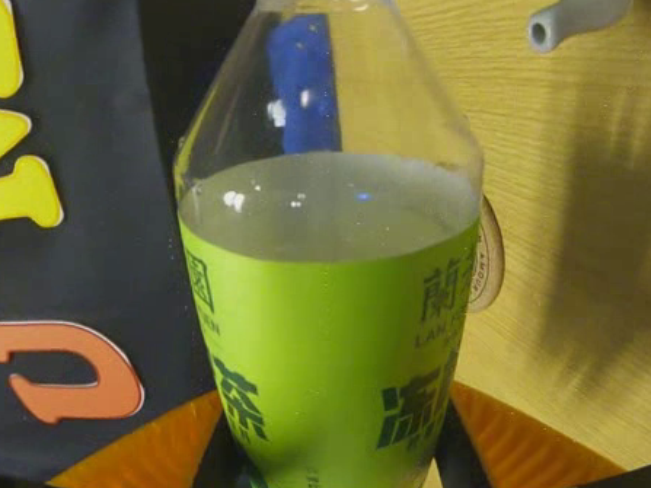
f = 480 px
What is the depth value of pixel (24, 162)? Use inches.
Depth: 18.9 in.

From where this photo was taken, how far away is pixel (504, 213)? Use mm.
264 mm from the camera.

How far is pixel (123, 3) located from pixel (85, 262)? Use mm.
About 382 mm.

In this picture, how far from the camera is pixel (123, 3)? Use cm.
Approximately 42.9 cm.

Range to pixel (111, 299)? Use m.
It's roughly 0.596 m from the lens.

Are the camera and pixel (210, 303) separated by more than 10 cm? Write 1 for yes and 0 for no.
0

